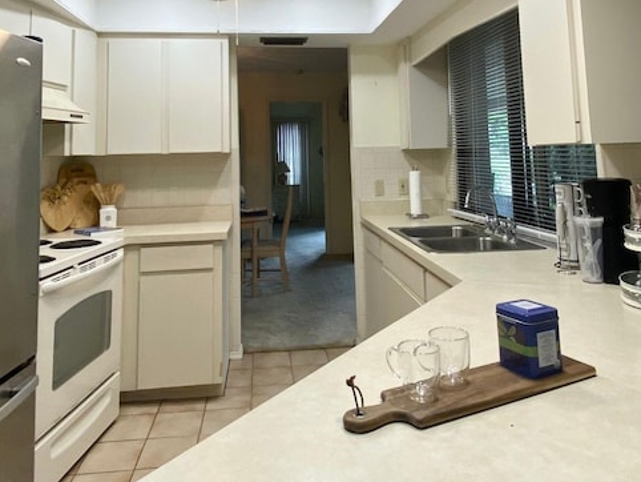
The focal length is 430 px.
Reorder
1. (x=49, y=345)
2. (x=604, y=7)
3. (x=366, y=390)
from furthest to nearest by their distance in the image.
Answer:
(x=49, y=345)
(x=604, y=7)
(x=366, y=390)

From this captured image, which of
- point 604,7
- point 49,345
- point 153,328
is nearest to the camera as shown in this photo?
point 604,7

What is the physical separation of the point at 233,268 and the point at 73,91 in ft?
4.68

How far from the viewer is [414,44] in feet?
9.80

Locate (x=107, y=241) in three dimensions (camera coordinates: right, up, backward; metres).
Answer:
(-1.07, 0.00, -2.17)

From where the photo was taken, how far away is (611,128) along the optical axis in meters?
1.40

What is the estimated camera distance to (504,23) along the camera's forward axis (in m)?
2.37

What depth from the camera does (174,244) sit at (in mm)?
2420

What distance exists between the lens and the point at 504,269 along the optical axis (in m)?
1.67

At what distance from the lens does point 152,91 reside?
2.70 meters

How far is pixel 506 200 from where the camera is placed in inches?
102

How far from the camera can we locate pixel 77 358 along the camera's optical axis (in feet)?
6.26

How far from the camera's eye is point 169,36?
2.74 m

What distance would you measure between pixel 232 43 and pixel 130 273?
1.66m

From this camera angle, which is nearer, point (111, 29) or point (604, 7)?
point (604, 7)

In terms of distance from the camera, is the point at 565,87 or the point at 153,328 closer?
the point at 565,87

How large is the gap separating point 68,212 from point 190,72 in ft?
3.75

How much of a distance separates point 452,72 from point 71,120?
242 cm

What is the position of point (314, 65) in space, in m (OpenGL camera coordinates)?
(-0.08, 2.27, -5.60)

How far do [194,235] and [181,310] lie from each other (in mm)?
431

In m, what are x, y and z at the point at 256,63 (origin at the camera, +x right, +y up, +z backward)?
(-0.80, 2.19, -5.33)

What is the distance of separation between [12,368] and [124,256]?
1.15 metres

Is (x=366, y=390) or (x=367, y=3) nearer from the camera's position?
(x=366, y=390)
